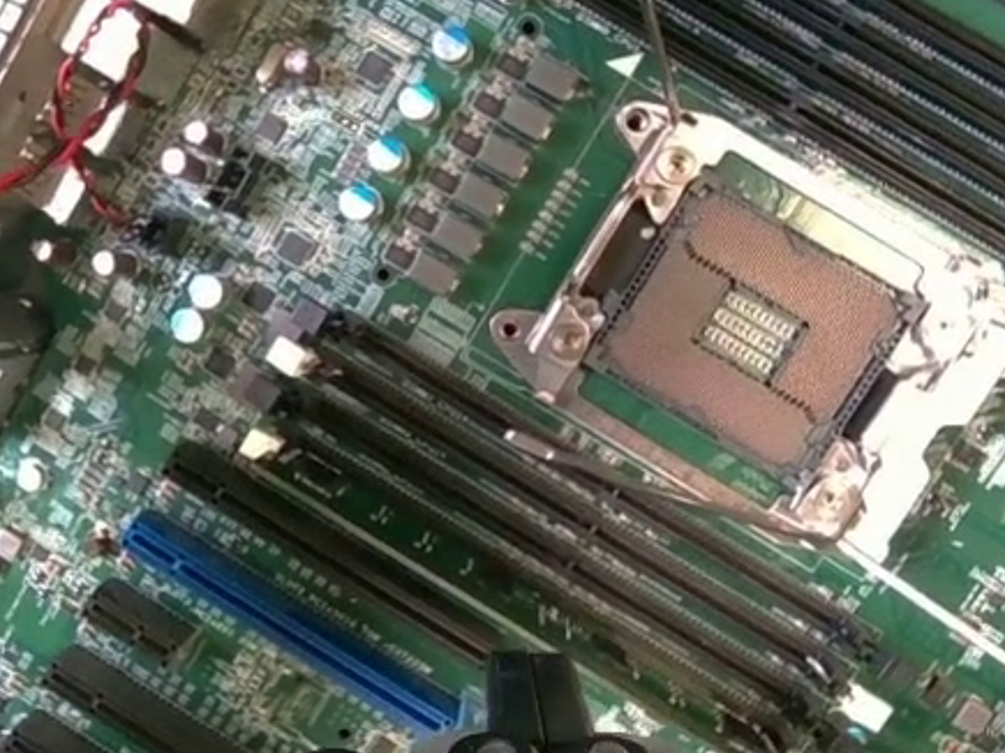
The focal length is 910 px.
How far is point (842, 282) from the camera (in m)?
0.207
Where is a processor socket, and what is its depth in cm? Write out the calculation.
Pixel: (745, 326)
Edges: (640, 266), (863, 397)
Span in the image = sqrt((863 - 640)^2 + (397 - 266)^2) = 259 px
Physical span ≈ 5.9 cm
Depth = focal length * physical span / span in the image = 910 * 5.9 / 259 = 20.7 cm
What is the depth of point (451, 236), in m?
0.210
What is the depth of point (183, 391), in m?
0.224
